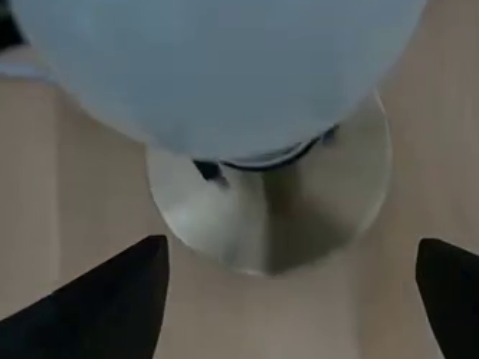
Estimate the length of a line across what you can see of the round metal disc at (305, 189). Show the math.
Real size: about 10.2 cm
Opposite edges: (166, 222), (390, 170)
Apparent size = sqrt((390 - 166)^2 + (222 - 170)^2) = 230 px
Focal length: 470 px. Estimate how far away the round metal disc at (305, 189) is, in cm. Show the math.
Distance = focal length * real size / apparent size = 470 * 10.2 / 230 = 20.8 cm
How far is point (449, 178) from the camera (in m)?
0.198
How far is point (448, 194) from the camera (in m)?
0.197
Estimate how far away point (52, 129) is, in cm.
23.2
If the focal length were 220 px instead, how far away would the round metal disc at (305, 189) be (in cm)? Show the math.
Distance = focal length * real size / apparent size = 220 * 10.2 / 230 = 9.8 cm
